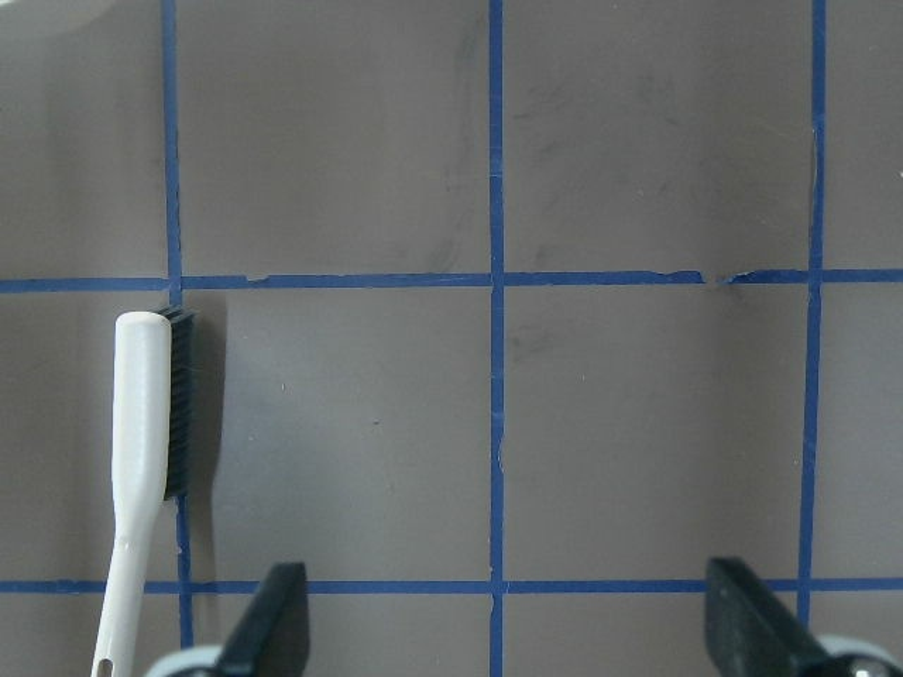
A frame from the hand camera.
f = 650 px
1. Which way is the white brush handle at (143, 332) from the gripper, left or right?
left
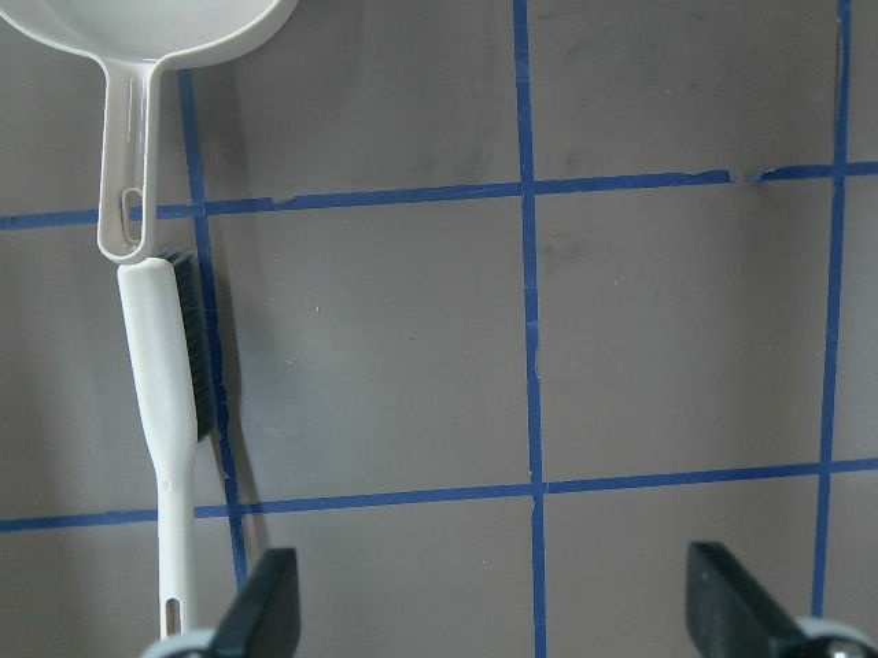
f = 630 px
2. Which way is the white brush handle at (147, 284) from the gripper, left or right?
left
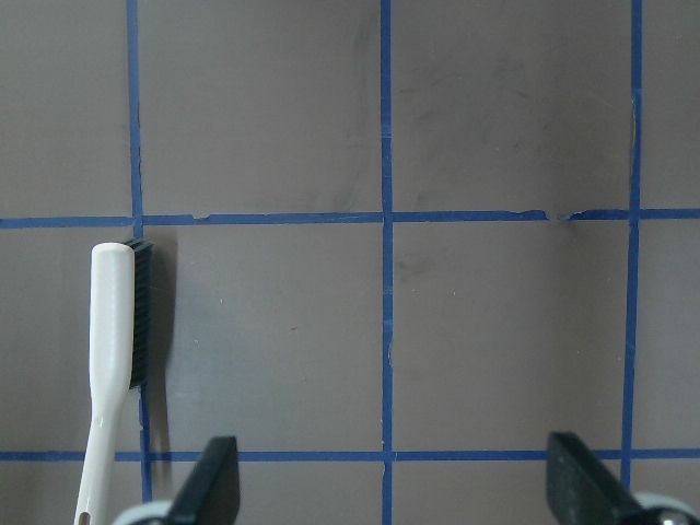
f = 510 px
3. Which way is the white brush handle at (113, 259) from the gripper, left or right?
left
